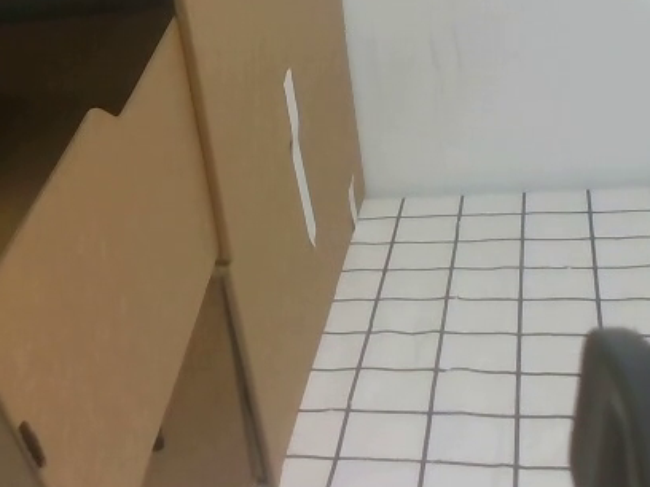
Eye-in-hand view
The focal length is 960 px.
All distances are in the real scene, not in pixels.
### Length of the straight line joining the point at (x=402, y=452) and the point at (x=357, y=408)? Tell me briefly.
Close to 4.7 centimeters.

### Please tell me the depth of the point at (x=289, y=389) as seen from the camera. Answer in a sentence.
It's 54.8 centimeters away.

### the point at (x=357, y=408) vs the point at (x=359, y=236), which is further away
Tell me briefly.
Probably the point at (x=359, y=236).

### Camera-to-point at (x=314, y=448) range? Answer in a sentence.
It's roughly 53.9 centimeters from the lens.

